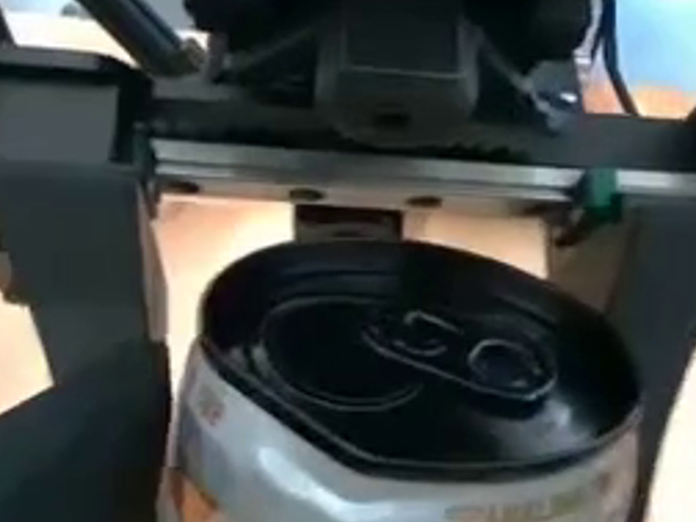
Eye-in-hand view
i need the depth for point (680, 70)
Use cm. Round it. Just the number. 272
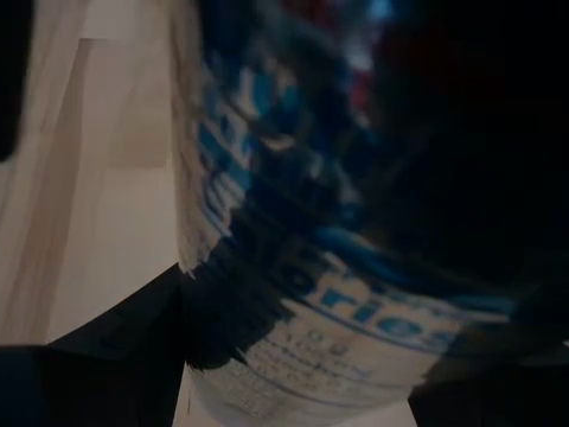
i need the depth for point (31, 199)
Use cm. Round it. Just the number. 27
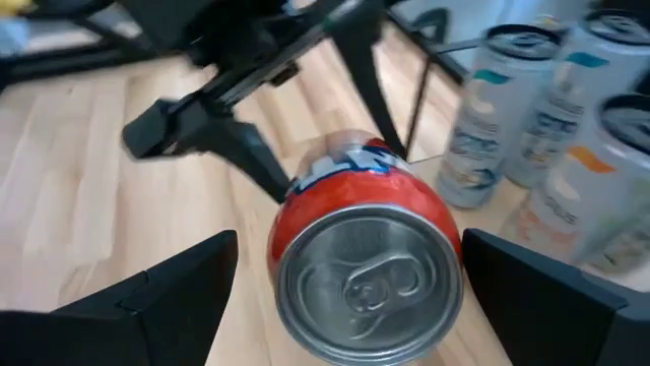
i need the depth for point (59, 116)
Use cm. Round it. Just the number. 50
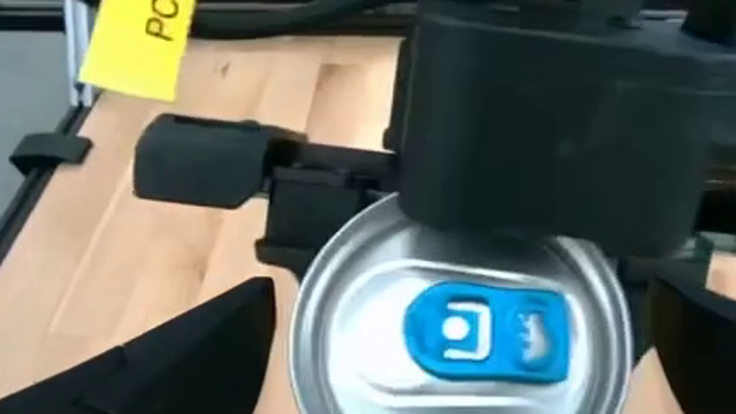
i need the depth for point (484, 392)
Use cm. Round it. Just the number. 8
